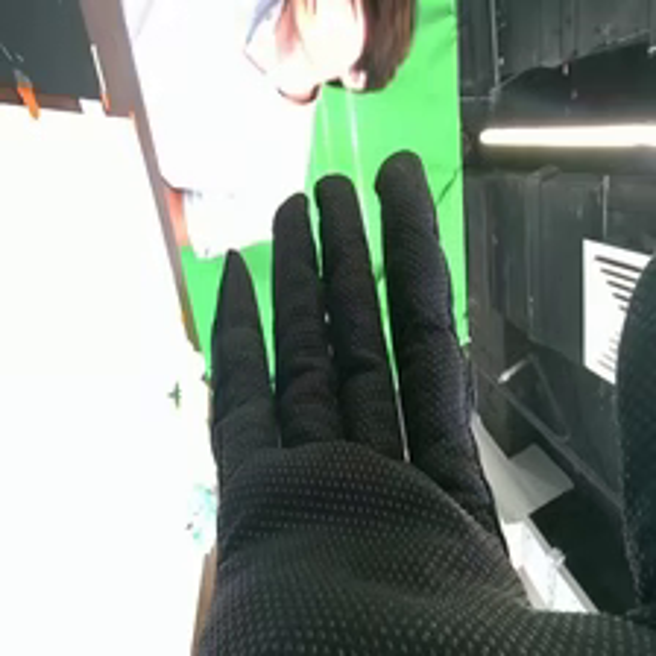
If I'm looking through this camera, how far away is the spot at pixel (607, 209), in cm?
177cm.
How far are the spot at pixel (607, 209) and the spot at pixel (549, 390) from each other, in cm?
105cm.
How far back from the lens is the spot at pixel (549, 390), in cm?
258cm.
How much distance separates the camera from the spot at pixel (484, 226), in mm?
2613mm.
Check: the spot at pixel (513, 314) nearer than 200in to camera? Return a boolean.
True
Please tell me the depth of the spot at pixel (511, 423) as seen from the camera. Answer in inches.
121in.
